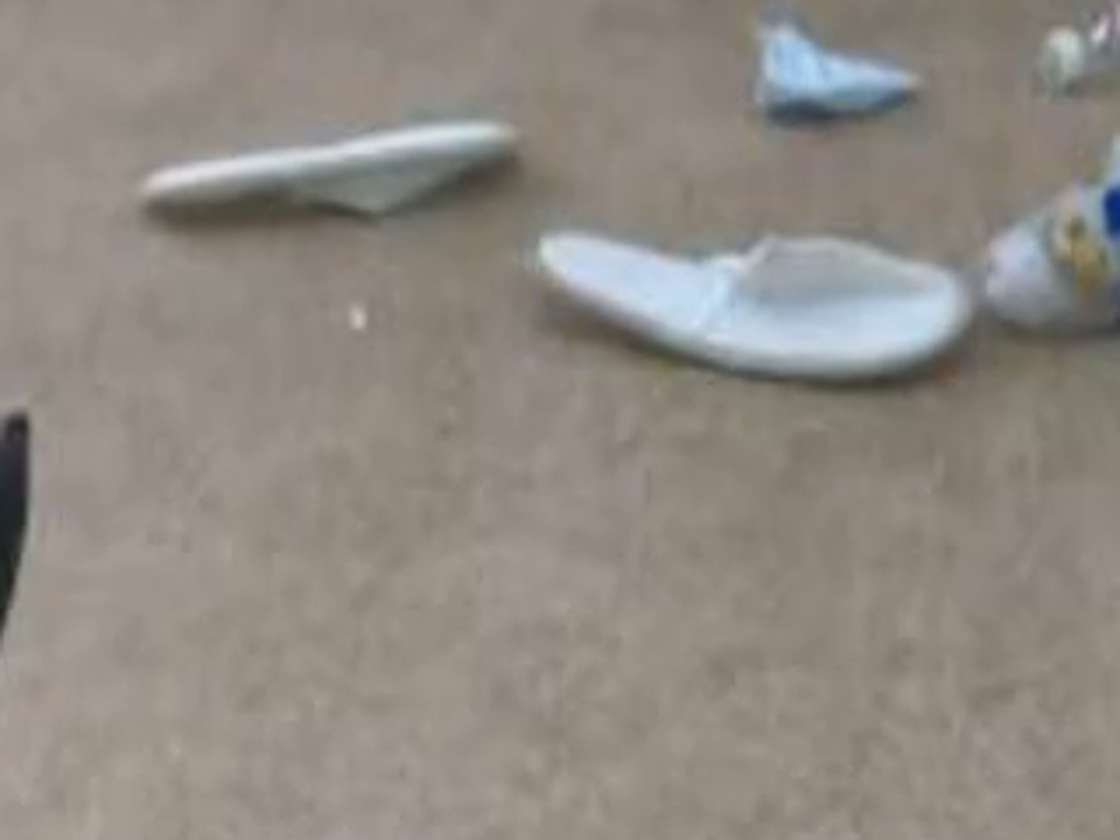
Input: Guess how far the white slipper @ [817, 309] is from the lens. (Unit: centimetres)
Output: 99.4cm or so.
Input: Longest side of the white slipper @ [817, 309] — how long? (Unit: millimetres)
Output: 227mm, roughly.
